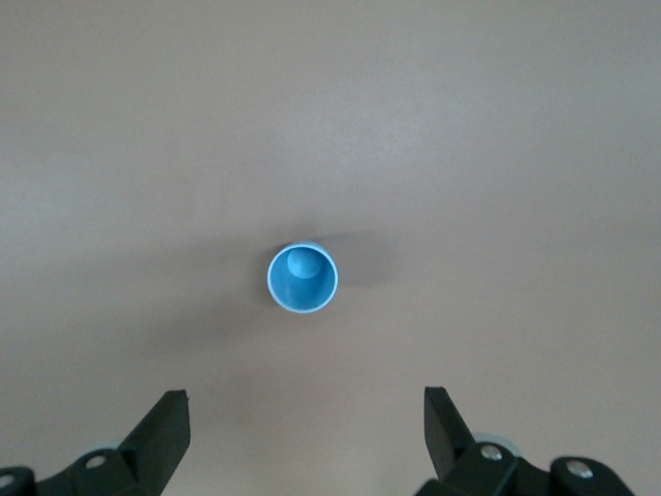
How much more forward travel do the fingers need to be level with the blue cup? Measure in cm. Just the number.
38.5
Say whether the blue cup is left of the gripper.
Yes
